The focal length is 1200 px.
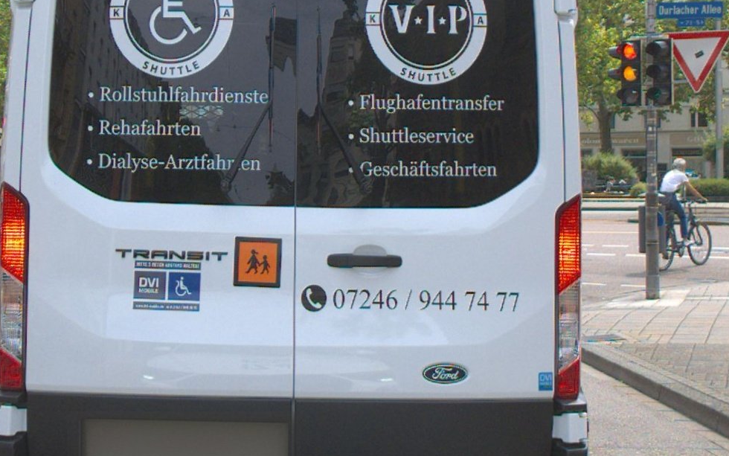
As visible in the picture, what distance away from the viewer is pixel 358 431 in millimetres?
3737

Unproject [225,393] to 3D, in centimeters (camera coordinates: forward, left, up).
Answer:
(368, 43, -48)

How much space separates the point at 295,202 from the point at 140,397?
2.45 feet

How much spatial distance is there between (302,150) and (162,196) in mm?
465

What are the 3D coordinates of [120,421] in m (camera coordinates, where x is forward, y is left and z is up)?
(3.73, 0.76, -0.58)

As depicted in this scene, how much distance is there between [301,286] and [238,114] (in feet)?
1.82

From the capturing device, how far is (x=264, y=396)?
12.2ft

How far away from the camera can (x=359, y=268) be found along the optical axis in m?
3.80

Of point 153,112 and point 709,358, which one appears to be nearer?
point 153,112

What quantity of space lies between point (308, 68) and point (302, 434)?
42.9 inches

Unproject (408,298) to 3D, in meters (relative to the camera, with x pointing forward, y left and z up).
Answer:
(3.79, -0.14, -0.21)

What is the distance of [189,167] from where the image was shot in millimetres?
3754

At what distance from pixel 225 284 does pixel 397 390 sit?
2.04 feet

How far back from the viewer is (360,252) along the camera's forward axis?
3746mm

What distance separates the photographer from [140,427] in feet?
12.4

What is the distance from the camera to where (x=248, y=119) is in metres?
3.77

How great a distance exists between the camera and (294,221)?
12.2 feet

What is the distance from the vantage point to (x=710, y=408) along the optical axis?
8053 millimetres

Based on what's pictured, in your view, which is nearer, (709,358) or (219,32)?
(219,32)

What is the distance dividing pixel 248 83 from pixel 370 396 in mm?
1014

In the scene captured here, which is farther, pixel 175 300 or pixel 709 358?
pixel 709 358
